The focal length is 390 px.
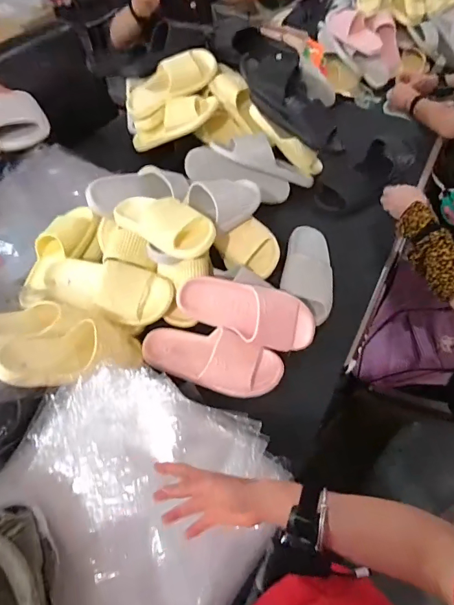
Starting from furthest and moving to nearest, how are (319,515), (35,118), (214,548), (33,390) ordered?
(35,118), (33,390), (214,548), (319,515)

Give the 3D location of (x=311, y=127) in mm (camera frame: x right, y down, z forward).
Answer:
(220, -450, 1013)

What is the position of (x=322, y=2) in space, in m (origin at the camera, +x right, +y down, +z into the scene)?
(0.410, -1.282, 1.698)

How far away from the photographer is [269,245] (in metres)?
0.799

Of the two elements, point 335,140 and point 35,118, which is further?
point 335,140

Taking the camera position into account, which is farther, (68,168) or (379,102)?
(379,102)

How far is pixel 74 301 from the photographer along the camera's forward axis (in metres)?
0.783

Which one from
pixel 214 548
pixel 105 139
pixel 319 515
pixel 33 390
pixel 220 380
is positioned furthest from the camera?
pixel 105 139

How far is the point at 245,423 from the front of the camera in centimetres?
60.5

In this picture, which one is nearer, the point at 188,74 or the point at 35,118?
the point at 35,118

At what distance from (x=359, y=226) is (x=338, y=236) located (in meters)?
0.057

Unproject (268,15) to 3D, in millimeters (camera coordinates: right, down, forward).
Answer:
(255, -1734, 2417)

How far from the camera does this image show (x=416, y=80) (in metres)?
1.401

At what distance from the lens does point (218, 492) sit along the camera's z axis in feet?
1.428

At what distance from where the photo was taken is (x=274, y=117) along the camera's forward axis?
99.9cm

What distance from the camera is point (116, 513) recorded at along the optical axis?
546 mm

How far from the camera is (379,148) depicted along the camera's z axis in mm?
1027

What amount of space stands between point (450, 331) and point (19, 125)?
1095 millimetres

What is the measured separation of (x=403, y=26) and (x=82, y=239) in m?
1.584

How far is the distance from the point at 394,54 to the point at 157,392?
1.711 metres

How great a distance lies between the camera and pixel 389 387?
0.999 meters

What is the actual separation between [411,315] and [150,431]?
2.500ft

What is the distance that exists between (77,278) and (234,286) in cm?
30.8
